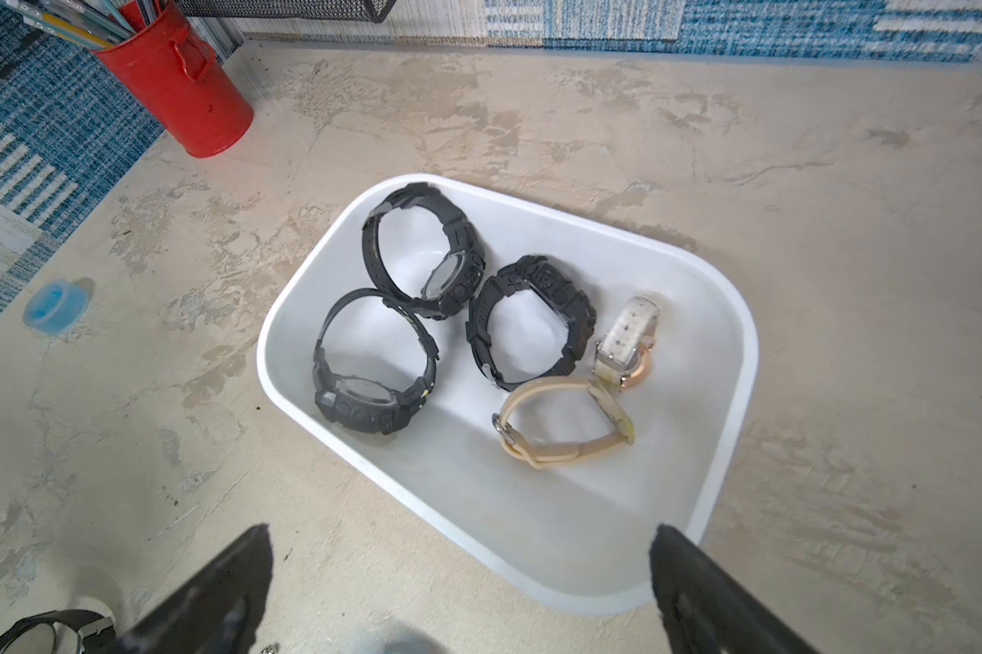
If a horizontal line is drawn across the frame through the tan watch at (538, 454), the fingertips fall below it.
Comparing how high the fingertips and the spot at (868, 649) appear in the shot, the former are higher.
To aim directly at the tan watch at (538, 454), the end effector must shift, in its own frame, down.
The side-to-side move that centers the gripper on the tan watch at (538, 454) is 4 cm right.
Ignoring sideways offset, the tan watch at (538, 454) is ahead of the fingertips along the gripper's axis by 11 cm.
